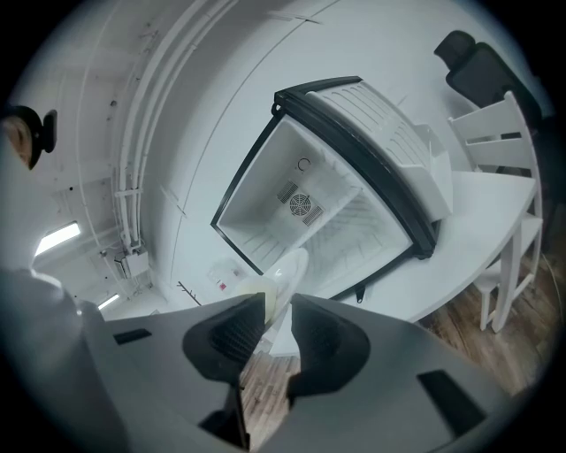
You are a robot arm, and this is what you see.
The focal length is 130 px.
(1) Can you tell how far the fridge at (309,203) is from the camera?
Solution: About 0.489 m
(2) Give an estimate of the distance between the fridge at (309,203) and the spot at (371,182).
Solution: About 0.273 m
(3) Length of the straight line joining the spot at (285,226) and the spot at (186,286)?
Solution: About 2.487 m
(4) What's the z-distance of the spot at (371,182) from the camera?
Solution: About 0.225 m
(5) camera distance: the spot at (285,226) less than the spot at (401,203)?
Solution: Nope
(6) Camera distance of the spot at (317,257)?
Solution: About 0.551 m
